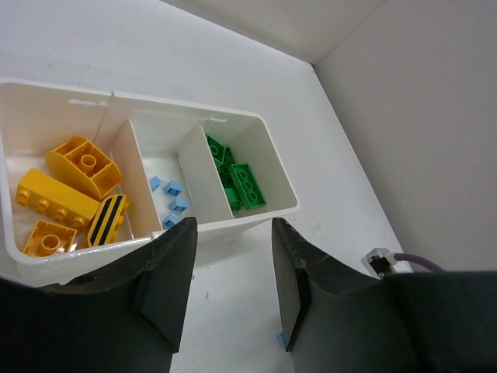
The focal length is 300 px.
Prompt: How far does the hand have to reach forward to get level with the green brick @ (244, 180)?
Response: 18.6 cm

